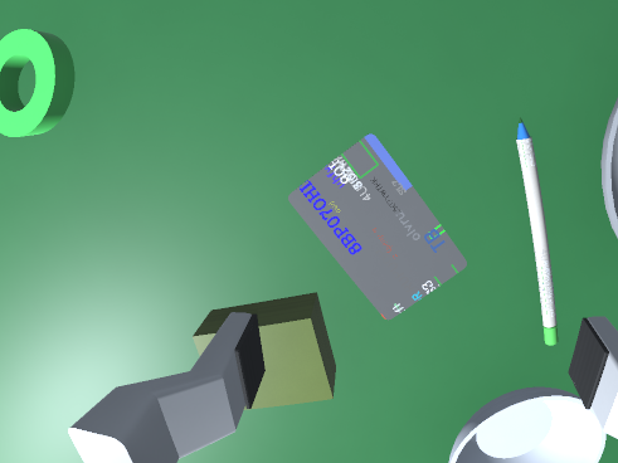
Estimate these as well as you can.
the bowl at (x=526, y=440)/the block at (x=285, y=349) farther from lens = bowl
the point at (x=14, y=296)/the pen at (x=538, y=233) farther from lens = point at (x=14, y=296)
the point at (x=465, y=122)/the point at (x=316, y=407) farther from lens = point at (x=316, y=407)
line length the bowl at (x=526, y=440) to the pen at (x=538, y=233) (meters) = 0.143
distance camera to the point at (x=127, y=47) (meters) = 0.218
